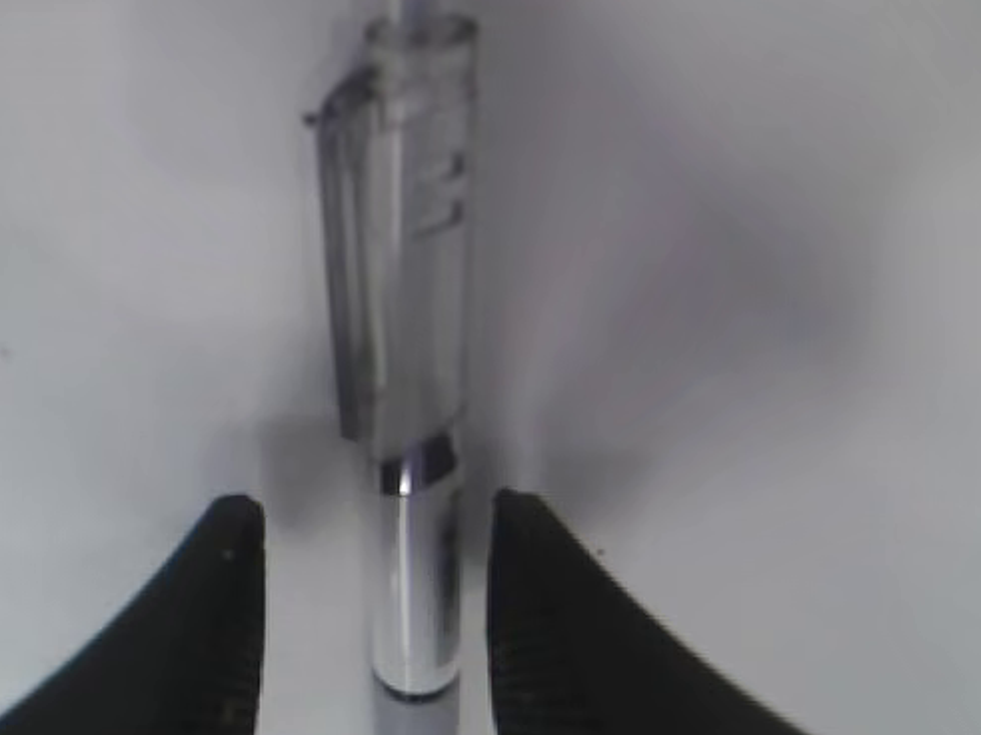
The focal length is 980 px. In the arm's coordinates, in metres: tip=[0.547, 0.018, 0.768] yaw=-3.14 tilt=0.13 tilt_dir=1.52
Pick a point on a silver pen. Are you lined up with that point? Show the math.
Silver pen: at (408, 364)
Going straight down, the gripper lands at: (376, 568)
Gap right in the picture ≈ 0.003 m
Gap up in the picture ≈ 0.030 m
Picture right, in the arm's axes = (cos(yaw), sin(yaw)) = (cos(-3.14), sin(-3.14)) = (-1.000, -0.002)
Picture up, in the arm's axes = (-sin(yaw), cos(yaw)) = (0.002, -1.000)
Move = gap right * picture right + gap up * picture up = 0.003 * (-1.000, -0.002) + 0.030 * (0.002, -1.000) = (-0.003, -0.030) m
Target = tip + move = (0.547, 0.018) + (-0.003, -0.030) = (0.544, -0.012) m
Distance to move = sqrt((-0.003)^2 + (-0.030)^2) = 0.030 m
Lined up (within 0.02 m)? 0.030 >= 0.02, so no
